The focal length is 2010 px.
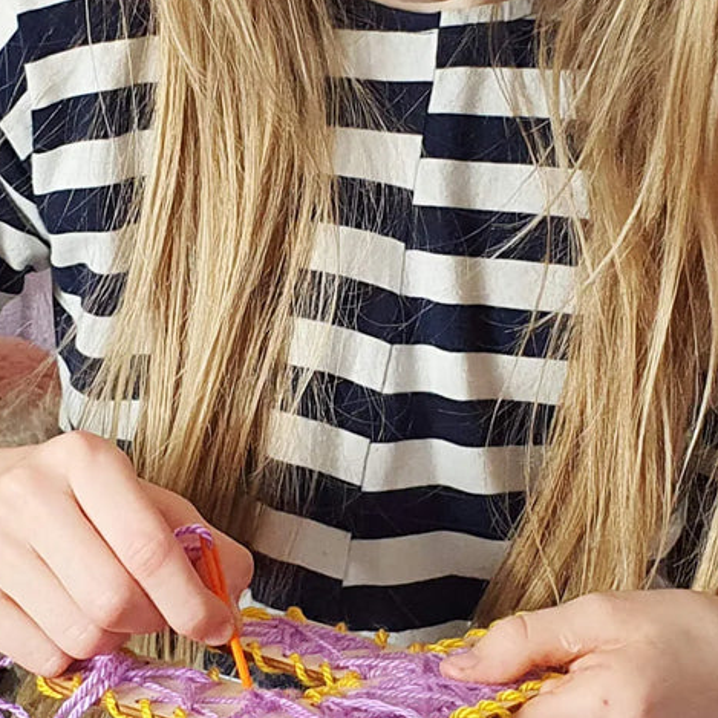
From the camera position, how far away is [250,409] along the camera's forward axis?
2.22ft

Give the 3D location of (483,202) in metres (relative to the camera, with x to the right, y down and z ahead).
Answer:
(0.04, -0.05, 0.68)

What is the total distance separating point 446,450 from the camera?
0.69 metres

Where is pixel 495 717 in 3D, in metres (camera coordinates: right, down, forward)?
(0.04, 0.10, 0.60)

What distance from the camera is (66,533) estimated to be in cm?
55

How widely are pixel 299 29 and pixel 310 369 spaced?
0.37ft

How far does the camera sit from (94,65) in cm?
67

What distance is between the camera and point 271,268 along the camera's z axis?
68cm

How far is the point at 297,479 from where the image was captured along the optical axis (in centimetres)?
69

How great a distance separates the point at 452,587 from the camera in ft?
2.34

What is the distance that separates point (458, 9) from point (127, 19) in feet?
0.36

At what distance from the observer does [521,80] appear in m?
0.68

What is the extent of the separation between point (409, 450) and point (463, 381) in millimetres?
32

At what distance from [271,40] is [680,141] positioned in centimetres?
14

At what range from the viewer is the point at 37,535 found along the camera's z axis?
0.56m

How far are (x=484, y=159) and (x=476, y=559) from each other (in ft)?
0.46

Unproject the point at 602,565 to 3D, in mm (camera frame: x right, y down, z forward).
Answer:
(82, 70, 695)

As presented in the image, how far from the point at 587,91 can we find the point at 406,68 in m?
0.06
